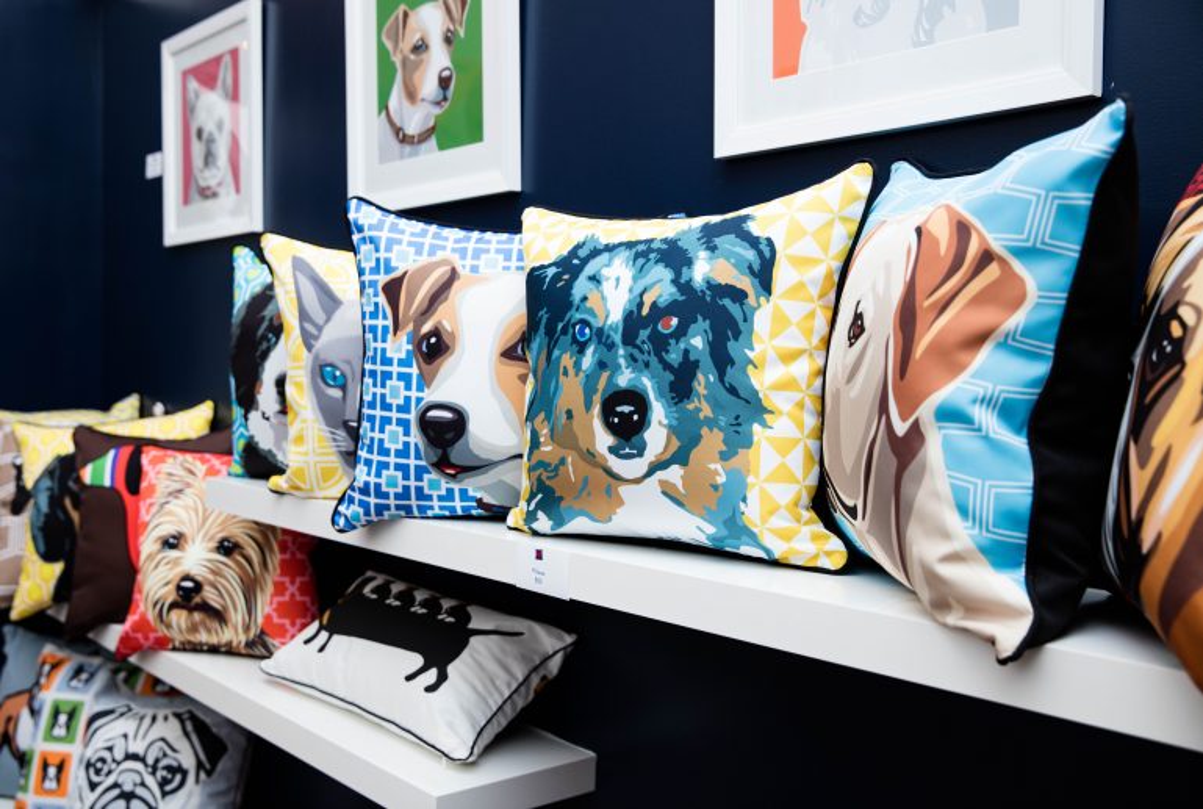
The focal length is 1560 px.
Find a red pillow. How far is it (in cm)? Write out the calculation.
Pixel: (211, 568)
Endpoints: (143, 449), (272, 651)
Size in pixels = √((272 - 143)² + (651 - 449)²) = 240 px
True size ≈ 43.5 cm
Distance from the camera = focal length × true size / size in pixels = 1560 × 43.5 / 240 = 282.8 cm
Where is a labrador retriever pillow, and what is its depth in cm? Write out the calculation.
Pixel: (987, 379)
Endpoints: (950, 623), (1025, 149)
Size in pixels = √((1025 - 950)² + (623 - 149)²) = 480 px
True size ≈ 49.4 cm
Distance from the camera = focal length × true size / size in pixels = 1560 × 49.4 / 480 = 160.6 cm
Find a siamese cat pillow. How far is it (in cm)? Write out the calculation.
Pixel: (316, 365)
Endpoints: (313, 246), (323, 496)
Size in pixels = √((323 - 313)² + (496 - 246)²) = 250 px
True size ≈ 39.2 cm
Distance from the camera = focal length × true size / size in pixels = 1560 × 39.2 / 250 = 244.6 cm
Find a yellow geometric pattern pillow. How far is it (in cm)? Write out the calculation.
Pixel: (673, 413)
Endpoints: (626, 532), (751, 207)
Size in pixels = √((751 - 626)² + (532 - 207)²) = 348 px
True size ≈ 43.1 cm
Distance from the camera = focal length × true size / size in pixels = 1560 × 43.1 / 348 = 193.2 cm
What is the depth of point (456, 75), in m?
2.684
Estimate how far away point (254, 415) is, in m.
2.678
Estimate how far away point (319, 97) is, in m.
3.103
